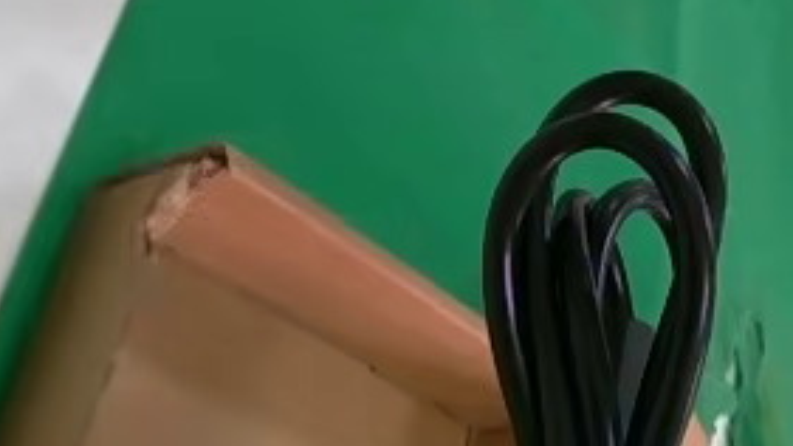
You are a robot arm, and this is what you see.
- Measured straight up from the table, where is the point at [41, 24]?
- 0.0 cm
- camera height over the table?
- 24.1 cm
